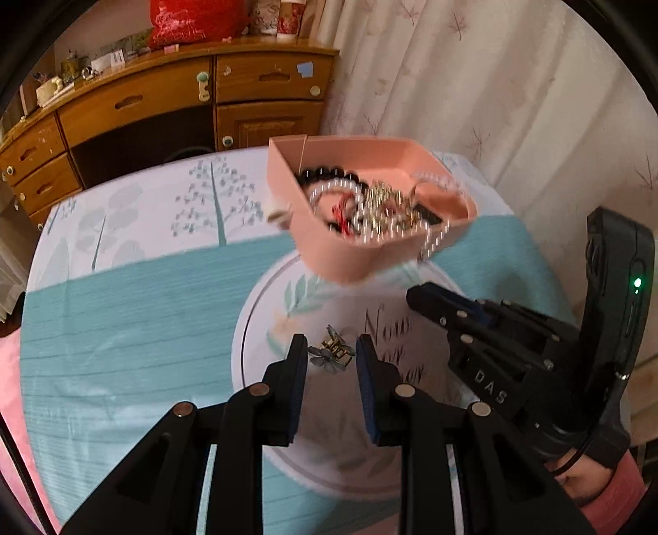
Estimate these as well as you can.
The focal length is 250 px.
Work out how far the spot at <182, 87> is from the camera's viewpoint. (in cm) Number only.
43.2
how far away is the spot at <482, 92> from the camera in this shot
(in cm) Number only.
29.8
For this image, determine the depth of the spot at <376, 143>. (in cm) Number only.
23.8
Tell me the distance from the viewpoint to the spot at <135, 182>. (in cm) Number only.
20.1
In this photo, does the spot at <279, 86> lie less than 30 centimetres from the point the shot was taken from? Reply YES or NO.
NO
